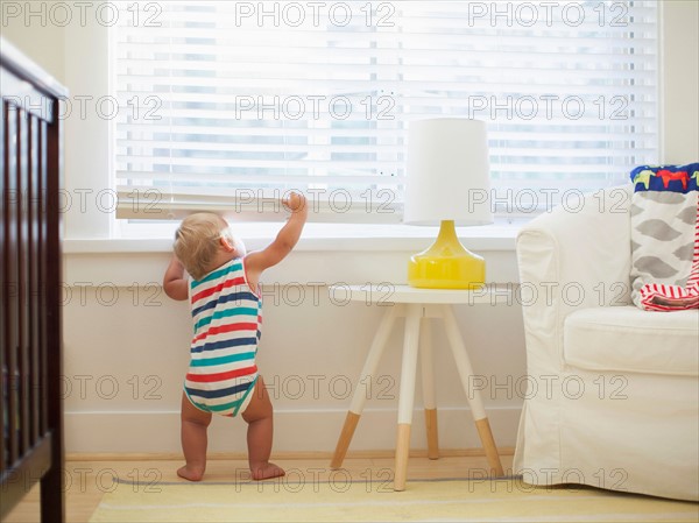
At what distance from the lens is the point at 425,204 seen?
6.68 ft

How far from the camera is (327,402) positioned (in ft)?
7.61

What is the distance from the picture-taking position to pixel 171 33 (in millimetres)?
2334

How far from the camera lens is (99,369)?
7.45 feet

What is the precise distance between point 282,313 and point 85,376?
0.58m

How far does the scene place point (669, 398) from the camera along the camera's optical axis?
172cm

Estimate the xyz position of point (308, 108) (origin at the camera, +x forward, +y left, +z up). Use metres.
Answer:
(2.38, 0.12, 0.46)

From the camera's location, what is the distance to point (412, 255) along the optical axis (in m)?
2.24

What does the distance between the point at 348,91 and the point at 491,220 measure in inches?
24.8

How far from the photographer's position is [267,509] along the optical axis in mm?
1738

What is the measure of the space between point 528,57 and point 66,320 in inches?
62.4

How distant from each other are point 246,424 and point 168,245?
0.56m

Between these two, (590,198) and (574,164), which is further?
(574,164)

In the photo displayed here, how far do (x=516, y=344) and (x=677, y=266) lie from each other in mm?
515

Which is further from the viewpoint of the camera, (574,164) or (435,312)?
(574,164)

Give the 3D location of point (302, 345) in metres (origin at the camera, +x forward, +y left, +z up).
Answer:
(2.32, 0.14, -0.24)

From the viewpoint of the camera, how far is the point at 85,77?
7.45ft

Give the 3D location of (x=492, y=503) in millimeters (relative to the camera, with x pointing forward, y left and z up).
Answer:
(1772, -318, -539)

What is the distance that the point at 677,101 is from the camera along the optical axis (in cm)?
244

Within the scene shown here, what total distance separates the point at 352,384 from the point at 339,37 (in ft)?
3.39
